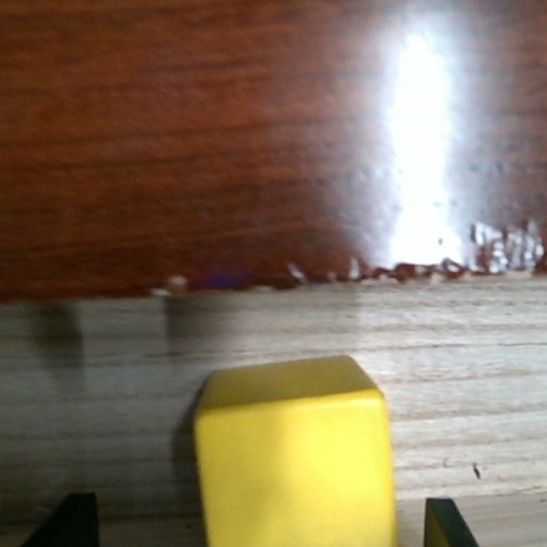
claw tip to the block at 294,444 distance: 32 mm
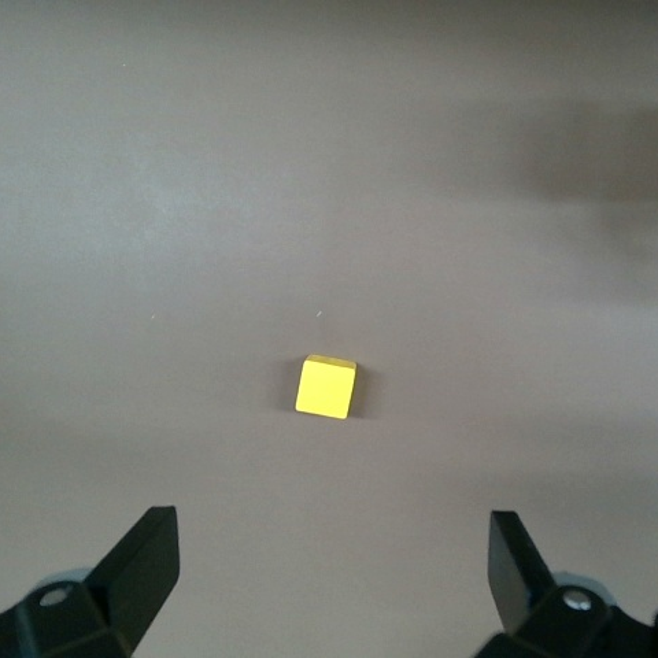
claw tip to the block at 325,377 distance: 338 mm
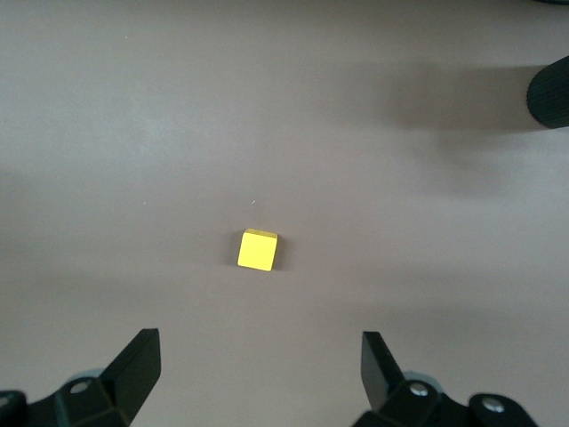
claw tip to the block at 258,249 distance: 334 mm
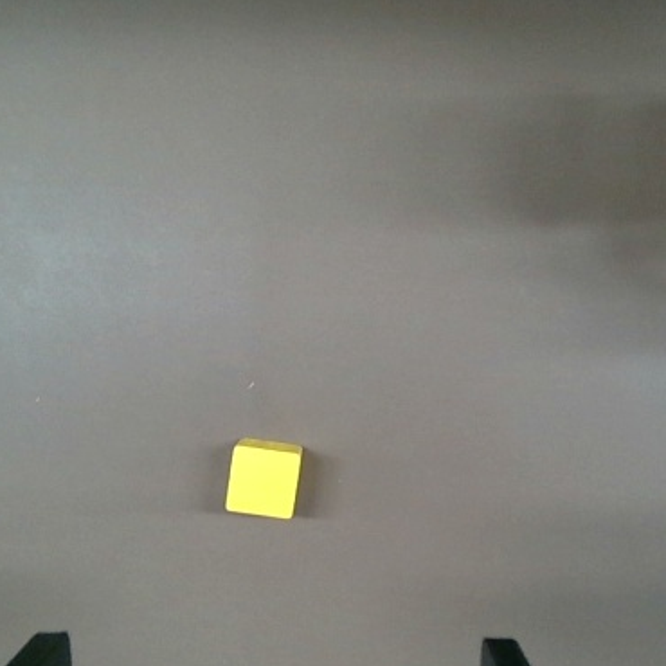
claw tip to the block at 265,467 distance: 347 mm
